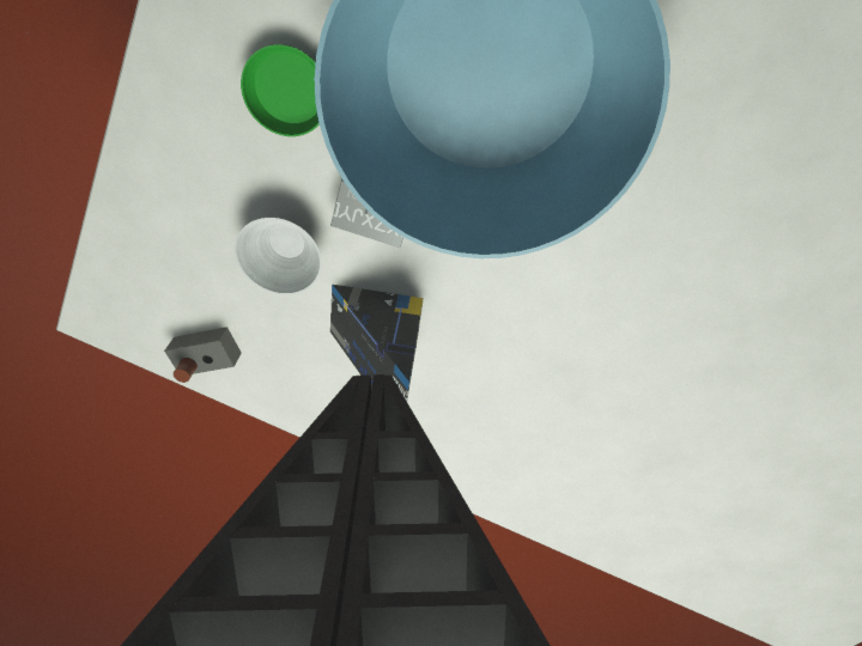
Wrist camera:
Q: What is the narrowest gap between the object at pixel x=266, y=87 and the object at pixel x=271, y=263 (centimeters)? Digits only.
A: 7.1
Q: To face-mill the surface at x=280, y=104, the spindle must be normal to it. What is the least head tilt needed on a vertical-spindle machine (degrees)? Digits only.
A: 0
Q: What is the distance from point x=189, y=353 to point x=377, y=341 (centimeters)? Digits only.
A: 23.1
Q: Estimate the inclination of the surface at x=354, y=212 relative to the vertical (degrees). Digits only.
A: 90
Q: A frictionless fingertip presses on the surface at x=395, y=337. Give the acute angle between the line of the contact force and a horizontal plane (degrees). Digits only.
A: 0
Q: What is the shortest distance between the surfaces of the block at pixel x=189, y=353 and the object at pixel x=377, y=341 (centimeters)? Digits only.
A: 10.7
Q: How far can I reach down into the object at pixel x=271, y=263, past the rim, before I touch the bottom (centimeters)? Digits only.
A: 3.0
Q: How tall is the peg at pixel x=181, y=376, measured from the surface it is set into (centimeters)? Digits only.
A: 2.0
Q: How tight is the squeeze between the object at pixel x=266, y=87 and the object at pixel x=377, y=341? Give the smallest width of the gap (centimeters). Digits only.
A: 15.5
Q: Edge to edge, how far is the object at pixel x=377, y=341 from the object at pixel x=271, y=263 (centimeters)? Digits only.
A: 3.4
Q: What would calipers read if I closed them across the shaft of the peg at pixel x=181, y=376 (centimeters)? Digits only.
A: 1.8
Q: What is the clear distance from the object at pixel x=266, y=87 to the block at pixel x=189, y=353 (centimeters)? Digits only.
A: 23.3
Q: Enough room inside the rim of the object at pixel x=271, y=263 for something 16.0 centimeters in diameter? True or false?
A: False.
